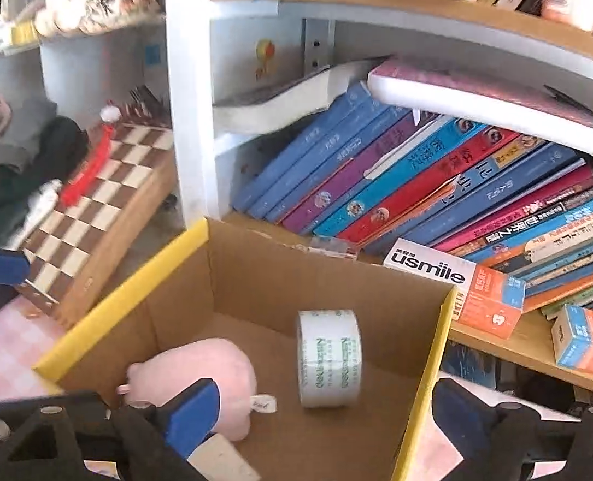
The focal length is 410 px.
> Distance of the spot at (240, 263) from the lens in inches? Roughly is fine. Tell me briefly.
Roughly 15 inches.
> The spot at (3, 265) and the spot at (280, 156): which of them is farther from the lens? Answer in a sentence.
The farther one is the spot at (280, 156).
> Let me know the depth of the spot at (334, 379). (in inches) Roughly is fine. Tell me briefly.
Approximately 11 inches.
